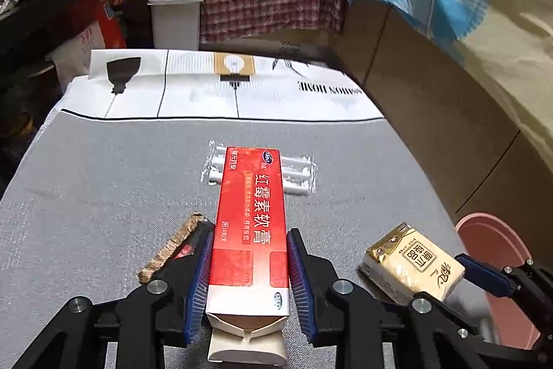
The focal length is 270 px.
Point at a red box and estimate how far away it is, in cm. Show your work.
Location: (249, 250)
Edges: (215, 230), (286, 234)
Size in the image = √((286 - 215)² + (234 - 230)²) = 71 px
Physical size ≈ 3.3 cm
Depth = focal length × physical size / size in the image = 270 × 3.3 / 71 = 12.5 cm
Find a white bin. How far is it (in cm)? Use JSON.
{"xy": [174, 5], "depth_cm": 75.9}
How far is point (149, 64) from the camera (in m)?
0.342
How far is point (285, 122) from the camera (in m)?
0.318
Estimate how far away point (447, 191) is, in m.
0.547
